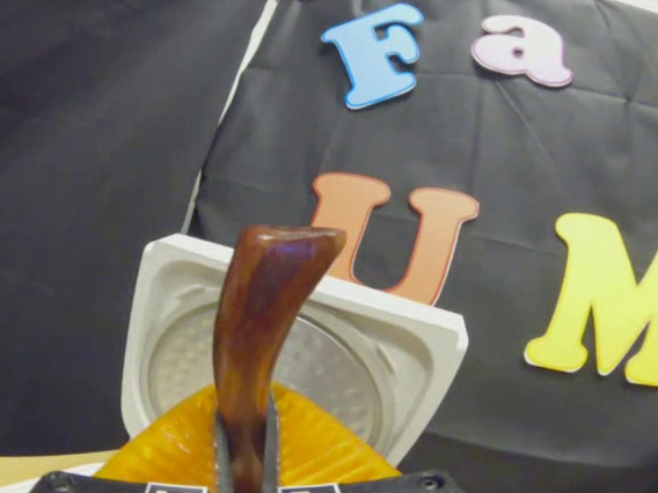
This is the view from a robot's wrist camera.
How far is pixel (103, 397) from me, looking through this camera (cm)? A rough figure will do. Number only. 76
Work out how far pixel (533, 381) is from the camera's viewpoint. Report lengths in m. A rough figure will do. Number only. 0.52
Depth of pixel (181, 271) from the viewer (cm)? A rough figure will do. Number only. 26
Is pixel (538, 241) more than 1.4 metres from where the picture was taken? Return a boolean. False
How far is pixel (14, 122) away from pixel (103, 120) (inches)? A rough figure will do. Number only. 9
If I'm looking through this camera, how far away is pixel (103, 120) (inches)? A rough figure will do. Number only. 27
